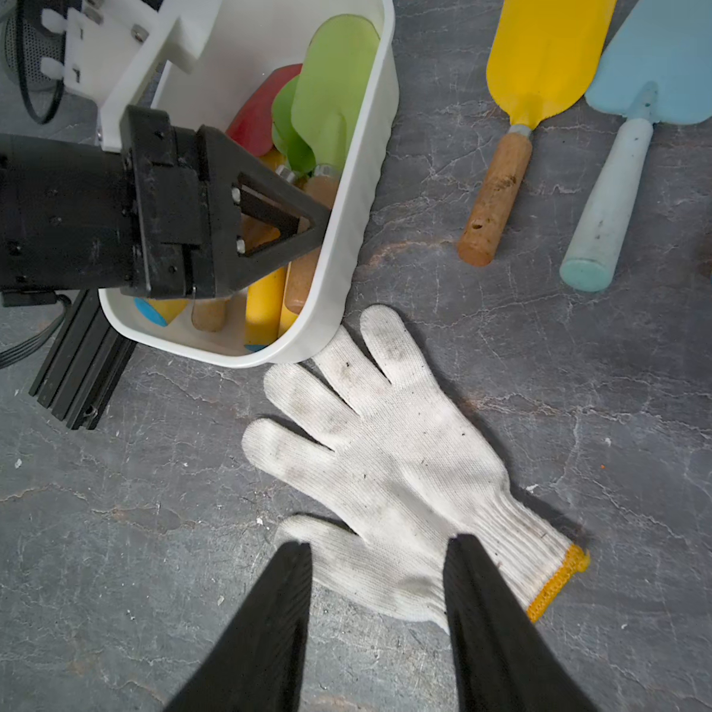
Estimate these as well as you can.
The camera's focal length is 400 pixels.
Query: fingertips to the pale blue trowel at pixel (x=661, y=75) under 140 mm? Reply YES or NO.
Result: NO
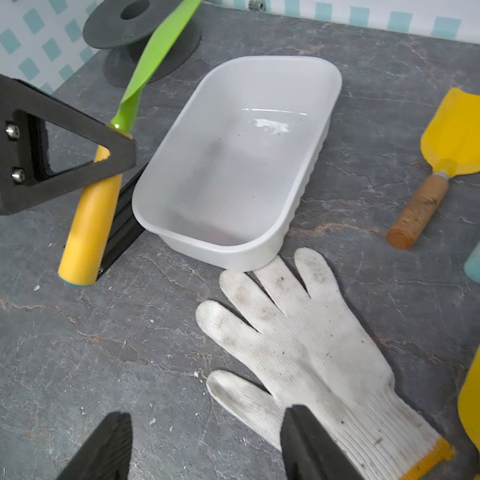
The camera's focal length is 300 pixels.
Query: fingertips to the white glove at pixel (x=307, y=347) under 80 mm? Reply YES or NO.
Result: NO
